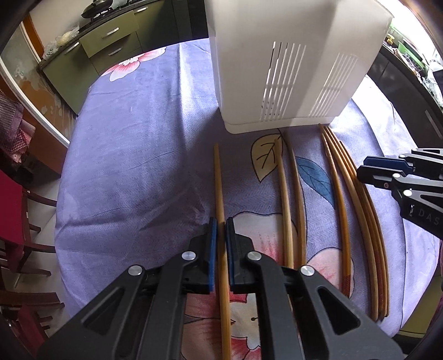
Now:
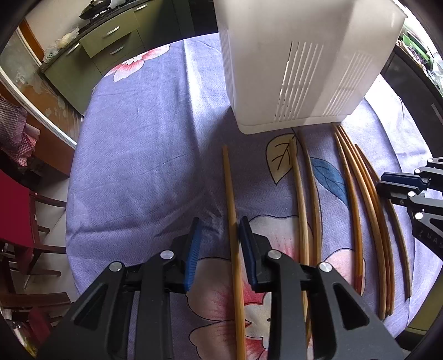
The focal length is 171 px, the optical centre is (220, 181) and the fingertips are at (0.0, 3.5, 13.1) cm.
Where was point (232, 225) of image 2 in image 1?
[220, 223]
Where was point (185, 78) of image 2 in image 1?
[177, 79]
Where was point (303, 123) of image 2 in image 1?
[289, 124]
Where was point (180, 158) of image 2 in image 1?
[167, 155]
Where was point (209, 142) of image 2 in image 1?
[196, 140]
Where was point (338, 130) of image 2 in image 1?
[325, 131]
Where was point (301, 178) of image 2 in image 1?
[286, 176]
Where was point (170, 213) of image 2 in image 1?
[155, 208]
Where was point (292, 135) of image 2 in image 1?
[278, 135]
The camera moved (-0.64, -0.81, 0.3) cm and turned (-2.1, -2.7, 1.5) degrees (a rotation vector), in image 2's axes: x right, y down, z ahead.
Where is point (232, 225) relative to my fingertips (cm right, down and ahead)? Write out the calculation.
Same point in image 1: (220, 223)
Lens distortion: small
Corrected for the turn = (220, 223) rotated by (2.1, 2.7, -1.5) degrees = (229, 216)
Parallax in y = 216 - 225 = -9 px, too small to triangulate
Estimated depth: about 12.7 cm
Right of the camera = (x - centre x) * depth / focal length = (232 - 220) * 12.7 / 171 = 0.9 cm
Down from the camera = (y - centre y) * depth / focal length = (225 - 181) * 12.7 / 171 = 3.3 cm
Offset = (right, down, depth) - fingertips = (0.9, 3.3, 12.7) - (0.0, 3.5, 13.1) = (0.9, -0.2, -0.4) cm
Between the fingers? yes
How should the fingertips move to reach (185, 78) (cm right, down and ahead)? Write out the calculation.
Same point in image 1: (177, 79)
Lens distortion: too large to triangulate
Estimated depth: about 19.4 cm
Right of the camera: about -4.6 cm
Down from the camera: about -13.7 cm
Offset = (right, down, depth) - fingertips = (-4.6, -13.7, 19.4) - (0.0, 3.5, 13.1) = (-4.6, -17.2, 6.3) cm
Between the fingers? no
